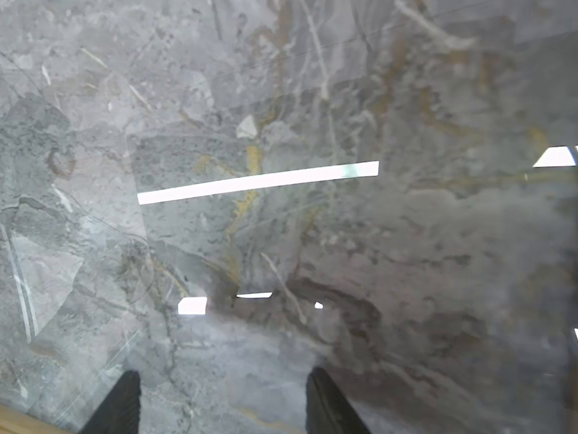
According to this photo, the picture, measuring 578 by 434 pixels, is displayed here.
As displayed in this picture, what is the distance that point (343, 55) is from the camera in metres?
0.078

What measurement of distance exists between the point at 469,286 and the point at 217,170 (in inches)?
2.64

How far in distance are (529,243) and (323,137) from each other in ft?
0.155

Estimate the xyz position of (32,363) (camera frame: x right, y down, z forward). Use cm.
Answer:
(-12.7, 6.9, 14.8)

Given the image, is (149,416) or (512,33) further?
(149,416)

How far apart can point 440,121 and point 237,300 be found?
70mm

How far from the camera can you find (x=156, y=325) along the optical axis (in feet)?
0.385

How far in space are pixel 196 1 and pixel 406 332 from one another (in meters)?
0.097

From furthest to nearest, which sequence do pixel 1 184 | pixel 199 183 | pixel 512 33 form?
pixel 1 184 → pixel 199 183 → pixel 512 33

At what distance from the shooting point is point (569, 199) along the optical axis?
0.255 ft

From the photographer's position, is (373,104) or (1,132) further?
(1,132)

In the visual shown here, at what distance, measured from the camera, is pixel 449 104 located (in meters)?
0.077

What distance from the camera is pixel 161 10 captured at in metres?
0.084

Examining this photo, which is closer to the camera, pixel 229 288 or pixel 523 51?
pixel 523 51

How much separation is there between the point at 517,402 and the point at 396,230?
0.046 metres

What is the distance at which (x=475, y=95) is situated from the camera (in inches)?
2.97

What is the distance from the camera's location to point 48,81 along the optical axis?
0.328 ft

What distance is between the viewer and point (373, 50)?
77mm

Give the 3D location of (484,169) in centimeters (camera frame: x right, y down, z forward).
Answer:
(3.9, -1.0, 7.9)

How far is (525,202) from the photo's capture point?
8.0 cm

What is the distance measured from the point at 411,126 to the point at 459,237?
2.6cm

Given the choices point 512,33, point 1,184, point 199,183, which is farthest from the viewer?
point 1,184

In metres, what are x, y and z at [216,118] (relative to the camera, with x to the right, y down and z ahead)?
(-0.021, -0.026, 0.090)
